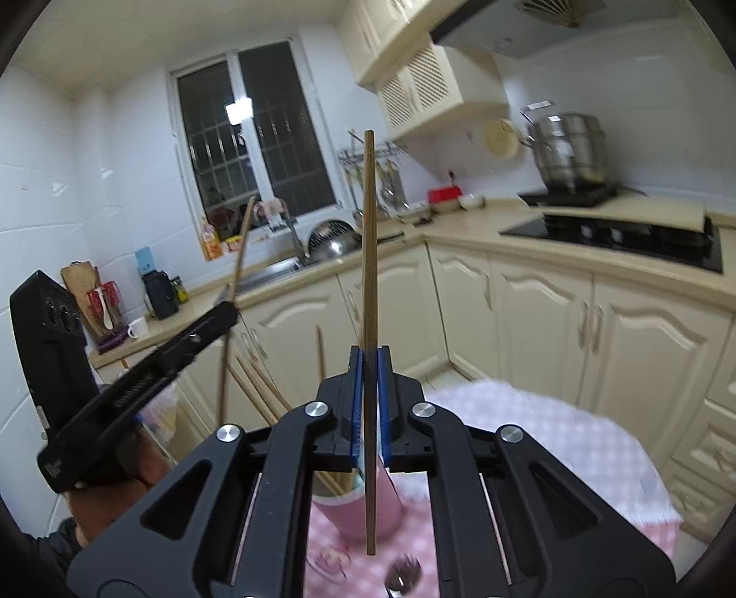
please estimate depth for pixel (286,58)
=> Roughly 1.38 metres
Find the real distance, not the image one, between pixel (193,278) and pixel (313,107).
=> Roughly 1.27 metres
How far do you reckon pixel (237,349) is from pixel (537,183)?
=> Roughly 1.55 metres
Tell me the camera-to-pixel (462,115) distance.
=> Roughly 1.22 metres
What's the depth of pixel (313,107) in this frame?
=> Roughly 1.51 metres
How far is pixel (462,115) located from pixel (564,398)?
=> Roughly 1.35 metres
